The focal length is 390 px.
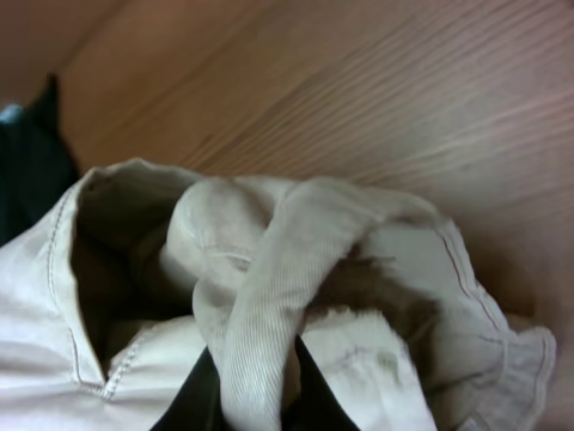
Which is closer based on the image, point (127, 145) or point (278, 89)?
point (278, 89)

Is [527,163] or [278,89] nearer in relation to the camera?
[527,163]

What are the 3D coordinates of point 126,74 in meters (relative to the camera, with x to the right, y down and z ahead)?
(-0.244, -0.213, 0.567)

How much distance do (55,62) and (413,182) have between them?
63.1 cm

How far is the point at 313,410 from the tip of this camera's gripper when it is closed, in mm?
38

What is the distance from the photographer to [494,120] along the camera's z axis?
0.349 m

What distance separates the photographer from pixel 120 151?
22.90 inches

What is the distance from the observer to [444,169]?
1.212 ft

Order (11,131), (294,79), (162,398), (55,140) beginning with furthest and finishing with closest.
1. (11,131)
2. (55,140)
3. (294,79)
4. (162,398)

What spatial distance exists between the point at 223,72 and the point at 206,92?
3.5 centimetres

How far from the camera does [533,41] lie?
33.3 cm

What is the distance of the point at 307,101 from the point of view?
0.430 meters

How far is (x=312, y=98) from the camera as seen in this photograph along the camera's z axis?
427mm

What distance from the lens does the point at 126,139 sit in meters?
0.572

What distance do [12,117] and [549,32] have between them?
32.76 inches

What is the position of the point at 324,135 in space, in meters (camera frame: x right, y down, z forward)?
(0.040, -0.086, 0.422)

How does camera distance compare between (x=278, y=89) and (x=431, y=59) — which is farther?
(x=278, y=89)

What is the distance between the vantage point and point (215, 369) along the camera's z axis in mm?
72

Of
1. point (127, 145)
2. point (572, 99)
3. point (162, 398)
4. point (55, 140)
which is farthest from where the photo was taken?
point (55, 140)

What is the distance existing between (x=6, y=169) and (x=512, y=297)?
835 millimetres

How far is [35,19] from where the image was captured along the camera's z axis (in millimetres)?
539

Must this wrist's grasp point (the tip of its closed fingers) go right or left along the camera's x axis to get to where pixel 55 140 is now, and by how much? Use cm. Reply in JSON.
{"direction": "left", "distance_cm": 39.6}

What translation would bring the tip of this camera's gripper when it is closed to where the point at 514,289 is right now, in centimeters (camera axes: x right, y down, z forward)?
(20.2, 2.8, 25.3)

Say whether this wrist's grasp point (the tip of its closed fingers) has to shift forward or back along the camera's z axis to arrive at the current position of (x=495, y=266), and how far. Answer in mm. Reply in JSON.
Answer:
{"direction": "forward", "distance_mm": 259}

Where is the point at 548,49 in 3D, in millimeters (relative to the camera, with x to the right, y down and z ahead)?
(210, -134, 329)

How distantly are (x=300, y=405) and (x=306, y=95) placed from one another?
40.4 centimetres

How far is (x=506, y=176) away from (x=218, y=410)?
0.349 meters
